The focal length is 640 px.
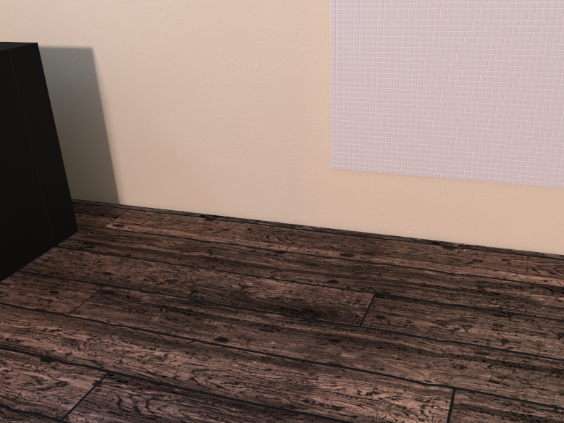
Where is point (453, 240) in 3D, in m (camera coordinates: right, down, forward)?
(0.65, 0.11, 2.44)

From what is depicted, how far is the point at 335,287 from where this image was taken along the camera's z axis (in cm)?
217

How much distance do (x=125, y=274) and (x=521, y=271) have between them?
1397mm

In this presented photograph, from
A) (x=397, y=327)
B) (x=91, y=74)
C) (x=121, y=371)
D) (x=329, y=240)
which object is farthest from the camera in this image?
(x=91, y=74)

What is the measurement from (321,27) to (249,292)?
0.96 meters

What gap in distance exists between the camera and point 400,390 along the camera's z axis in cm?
168

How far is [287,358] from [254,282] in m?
0.46

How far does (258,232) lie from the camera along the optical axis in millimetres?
2593

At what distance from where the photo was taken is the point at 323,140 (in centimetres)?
245

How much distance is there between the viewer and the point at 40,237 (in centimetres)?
246

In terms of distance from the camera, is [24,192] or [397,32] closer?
[397,32]

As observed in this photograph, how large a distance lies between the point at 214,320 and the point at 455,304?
0.77 meters

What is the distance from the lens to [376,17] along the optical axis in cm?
219

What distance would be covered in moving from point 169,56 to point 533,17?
133 cm

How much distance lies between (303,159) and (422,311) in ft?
2.63

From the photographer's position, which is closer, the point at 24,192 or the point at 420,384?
the point at 420,384

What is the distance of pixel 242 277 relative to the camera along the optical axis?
2254 mm

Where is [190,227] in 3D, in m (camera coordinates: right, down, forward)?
(-0.38, 0.07, 2.66)

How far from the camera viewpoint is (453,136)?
226 cm

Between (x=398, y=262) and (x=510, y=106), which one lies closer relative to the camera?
(x=510, y=106)

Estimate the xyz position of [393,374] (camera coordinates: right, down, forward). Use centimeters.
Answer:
(30, 44, 173)

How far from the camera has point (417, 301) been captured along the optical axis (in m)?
2.07

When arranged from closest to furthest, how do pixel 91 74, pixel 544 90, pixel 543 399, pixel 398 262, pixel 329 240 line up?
pixel 543 399 → pixel 544 90 → pixel 398 262 → pixel 329 240 → pixel 91 74
